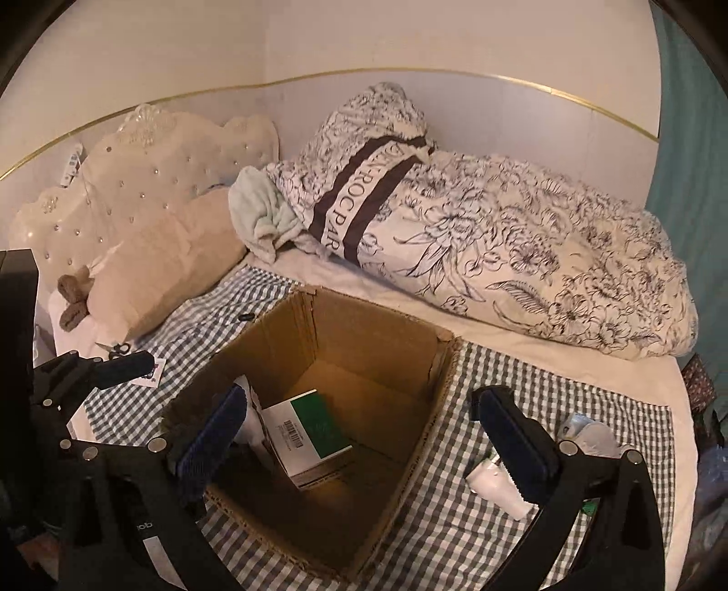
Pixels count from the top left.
Operator: Say the depth of pixel (533, 430). Roughly is fine. Answer in a sentence.
Robot: Pixel (533, 430) sits about 0.07 m away.
Operator: Find the distance between pixel (522, 511) and the camera. Roughly is fine. Tell me briefly.
Robot: Maybe 0.23 m.
Operator: Now determine: pixel (234, 515) or pixel (226, 468), which is farther from the camera? Answer in a sentence.
Robot: Pixel (226, 468) is deeper.
Operator: farther from camera: pixel (195, 130) than pixel (198, 231)? (yes/no)
Robot: yes
Operator: Is pixel (361, 236) less than 0.27 m away from where the picture was taken? (yes/no)
Robot: no
Operator: From pixel (198, 231), how far is pixel (195, 130)? Roughly is fine. Answer in a sentence.
Robot: It's about 0.86 m.
